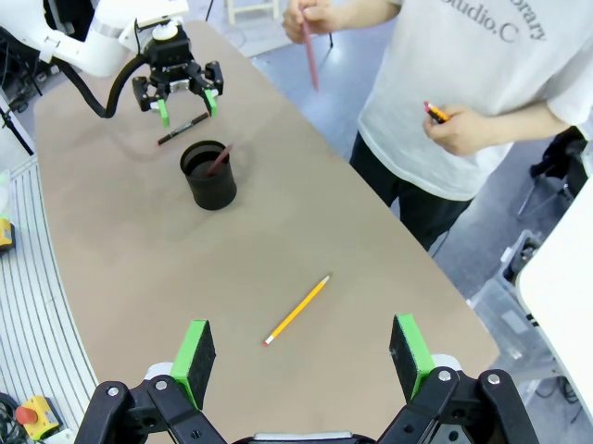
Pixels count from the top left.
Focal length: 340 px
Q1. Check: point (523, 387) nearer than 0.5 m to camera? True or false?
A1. false

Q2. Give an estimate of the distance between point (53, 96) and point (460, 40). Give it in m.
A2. Somewhere around 1.038 m.

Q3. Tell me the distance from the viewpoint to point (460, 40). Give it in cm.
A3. Roughly 43.0 cm.

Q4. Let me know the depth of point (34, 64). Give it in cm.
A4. Depth: 204.5 cm.

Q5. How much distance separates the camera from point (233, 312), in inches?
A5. 20.4 in, roughly.

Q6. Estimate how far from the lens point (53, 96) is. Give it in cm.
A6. Somewhere near 75.3 cm.

